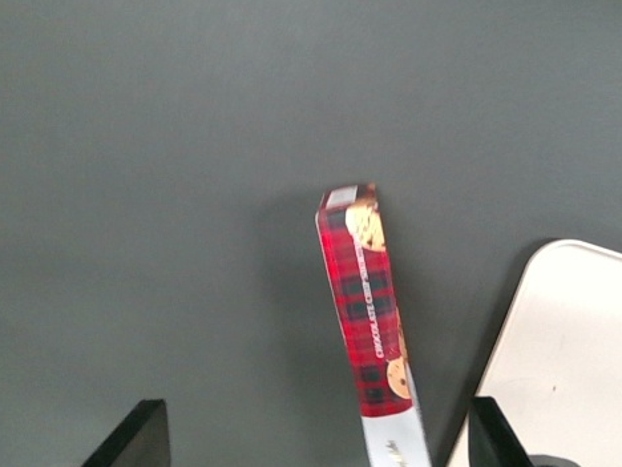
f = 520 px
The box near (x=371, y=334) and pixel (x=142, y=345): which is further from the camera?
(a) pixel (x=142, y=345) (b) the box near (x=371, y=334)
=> (a)
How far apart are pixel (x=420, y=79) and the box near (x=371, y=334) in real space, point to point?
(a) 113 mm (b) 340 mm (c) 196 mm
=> (c)
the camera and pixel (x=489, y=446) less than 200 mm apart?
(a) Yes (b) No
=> (a)
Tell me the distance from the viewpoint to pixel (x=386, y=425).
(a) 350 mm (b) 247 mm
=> (a)
